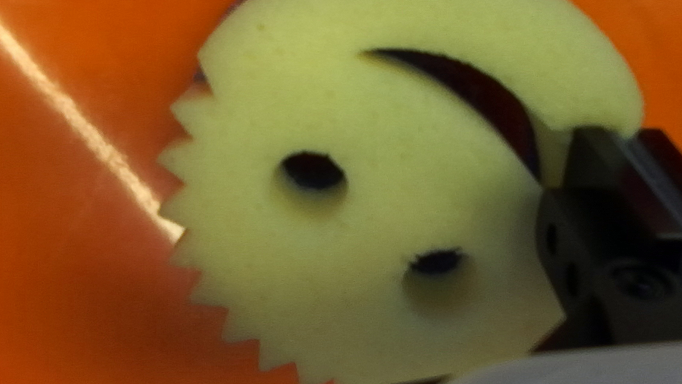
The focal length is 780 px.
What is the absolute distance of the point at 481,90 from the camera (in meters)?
0.157

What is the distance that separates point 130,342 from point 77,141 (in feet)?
0.195

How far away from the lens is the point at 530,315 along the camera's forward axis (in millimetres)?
172

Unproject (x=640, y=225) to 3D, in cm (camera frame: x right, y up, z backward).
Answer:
(4.6, -0.5, -12.2)

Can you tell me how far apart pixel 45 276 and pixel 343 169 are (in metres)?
0.095

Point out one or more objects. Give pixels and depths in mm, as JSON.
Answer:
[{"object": "plate", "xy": [20, 52], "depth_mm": 181}]

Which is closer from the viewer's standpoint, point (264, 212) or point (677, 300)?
point (677, 300)

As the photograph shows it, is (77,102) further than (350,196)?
Yes

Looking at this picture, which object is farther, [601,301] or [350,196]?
[350,196]

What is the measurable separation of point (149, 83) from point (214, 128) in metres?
0.038

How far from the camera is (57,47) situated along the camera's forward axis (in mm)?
181

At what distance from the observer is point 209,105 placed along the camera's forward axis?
6.13 inches

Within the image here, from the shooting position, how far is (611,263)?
117 millimetres

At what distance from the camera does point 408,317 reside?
0.579 ft

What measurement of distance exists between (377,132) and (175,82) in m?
0.059

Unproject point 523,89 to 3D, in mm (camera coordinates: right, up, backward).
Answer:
(34, 20, -149)

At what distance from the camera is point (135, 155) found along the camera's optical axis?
194mm

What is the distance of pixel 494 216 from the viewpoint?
163 millimetres
